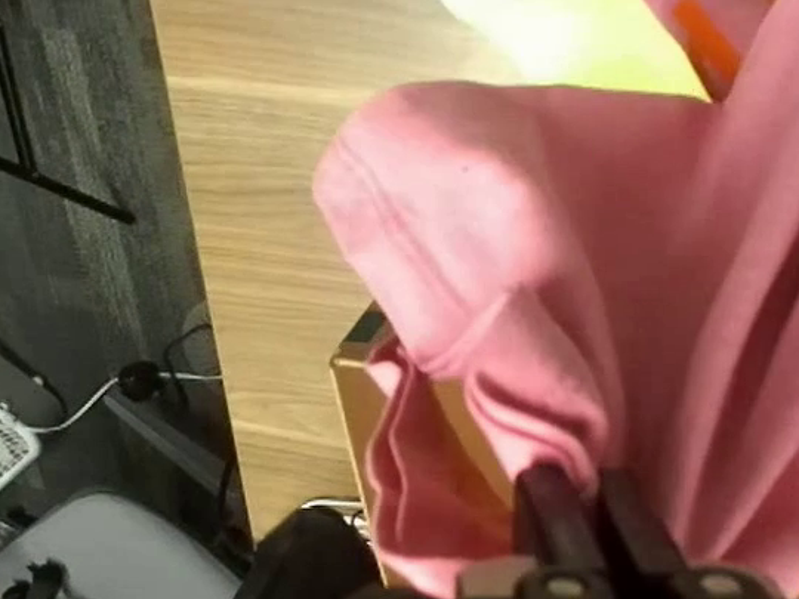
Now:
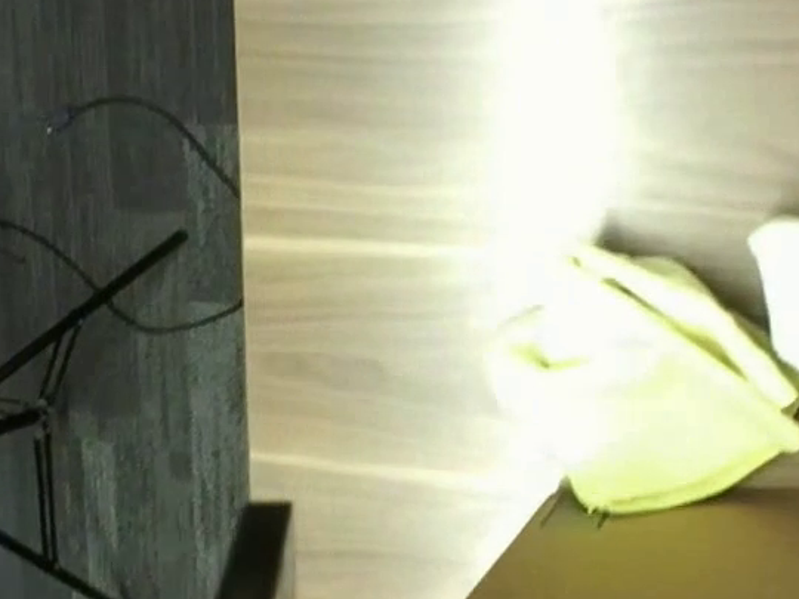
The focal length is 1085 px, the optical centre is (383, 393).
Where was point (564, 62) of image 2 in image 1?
out of view
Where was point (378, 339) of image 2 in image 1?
out of view
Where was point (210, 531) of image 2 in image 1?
hidden
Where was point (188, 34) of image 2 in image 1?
out of view
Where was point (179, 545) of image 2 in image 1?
[164, 142]
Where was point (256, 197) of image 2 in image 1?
out of view
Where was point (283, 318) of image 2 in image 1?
out of view
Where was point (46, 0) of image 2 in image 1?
out of view
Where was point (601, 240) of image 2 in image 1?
out of view
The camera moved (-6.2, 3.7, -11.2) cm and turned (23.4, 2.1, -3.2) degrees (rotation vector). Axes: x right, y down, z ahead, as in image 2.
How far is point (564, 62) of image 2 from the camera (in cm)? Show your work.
Match in image 1: out of view, so can't triangulate
Estimated depth: about 68.6 cm
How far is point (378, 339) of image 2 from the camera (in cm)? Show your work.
Match in image 1: out of view, so can't triangulate
Estimated depth: about 77.7 cm
